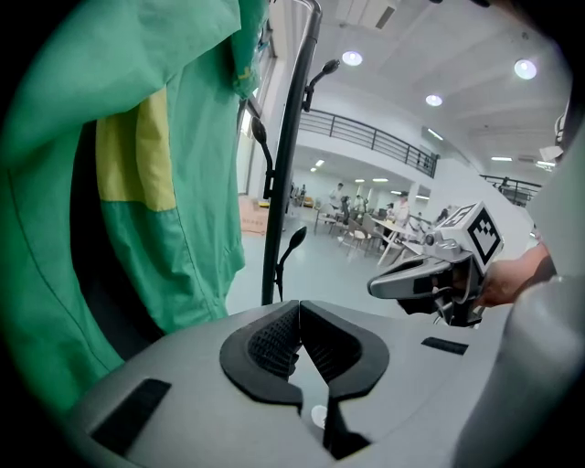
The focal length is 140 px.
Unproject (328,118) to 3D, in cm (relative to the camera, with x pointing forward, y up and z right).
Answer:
(363.9, 376.3, 110.7)

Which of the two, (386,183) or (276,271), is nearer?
(276,271)

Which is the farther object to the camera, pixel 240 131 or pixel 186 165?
pixel 240 131

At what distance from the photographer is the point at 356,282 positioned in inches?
70.92

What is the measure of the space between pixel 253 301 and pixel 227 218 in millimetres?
1201

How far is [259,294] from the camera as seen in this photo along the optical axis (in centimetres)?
136.2

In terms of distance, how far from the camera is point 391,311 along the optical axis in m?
1.331

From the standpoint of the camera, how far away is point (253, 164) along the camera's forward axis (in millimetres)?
3080

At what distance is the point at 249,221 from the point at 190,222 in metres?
2.582

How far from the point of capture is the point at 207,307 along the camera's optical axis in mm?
134

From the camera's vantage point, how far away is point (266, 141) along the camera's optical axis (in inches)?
6.53

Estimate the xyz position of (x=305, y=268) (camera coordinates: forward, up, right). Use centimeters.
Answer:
(196.7, -49.7, 16.5)

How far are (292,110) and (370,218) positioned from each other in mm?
3128

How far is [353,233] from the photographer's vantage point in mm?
2687

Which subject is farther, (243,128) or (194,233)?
(243,128)

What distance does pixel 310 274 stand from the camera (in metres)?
1.838

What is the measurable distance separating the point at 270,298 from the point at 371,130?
18.503 ft

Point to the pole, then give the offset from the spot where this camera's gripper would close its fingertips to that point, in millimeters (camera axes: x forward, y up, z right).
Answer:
(283, 183), offset (70, 122, -22)
